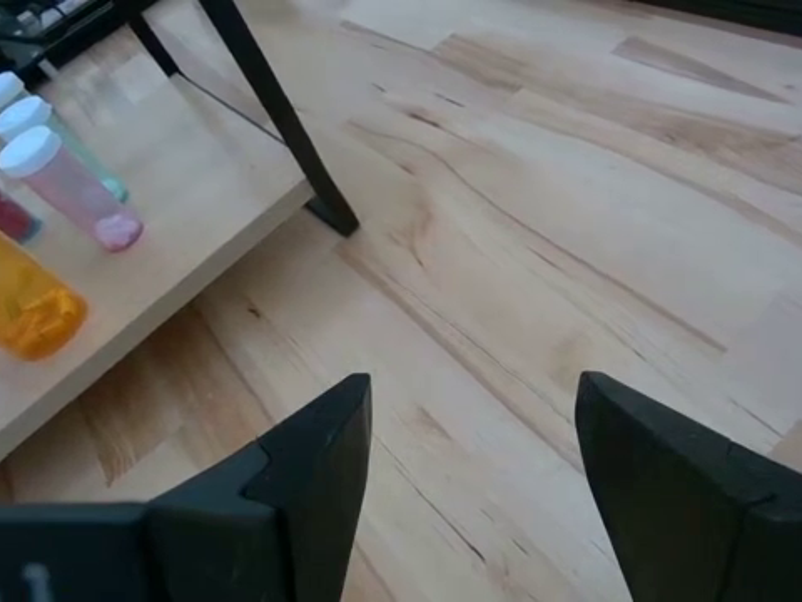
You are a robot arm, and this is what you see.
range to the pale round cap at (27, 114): 0.26 metres
